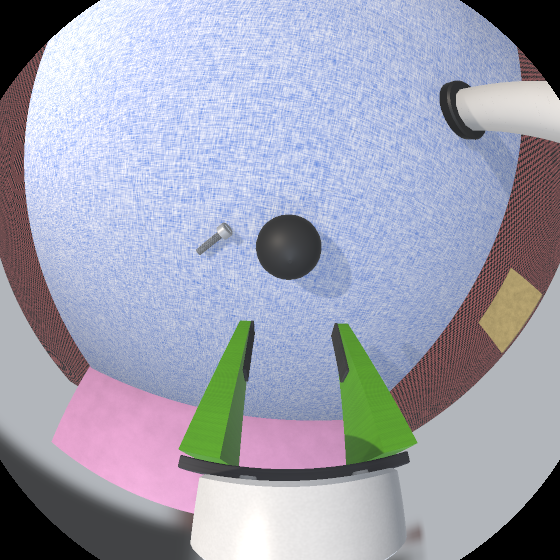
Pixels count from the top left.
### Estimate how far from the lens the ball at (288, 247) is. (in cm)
18.7 centimeters

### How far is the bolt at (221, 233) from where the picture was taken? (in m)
0.231 meters

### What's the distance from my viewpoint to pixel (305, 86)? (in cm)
15.6 centimeters

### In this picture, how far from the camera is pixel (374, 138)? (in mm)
184 millimeters

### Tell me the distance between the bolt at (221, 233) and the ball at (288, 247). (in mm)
91 millimeters

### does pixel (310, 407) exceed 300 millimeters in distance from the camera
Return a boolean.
true

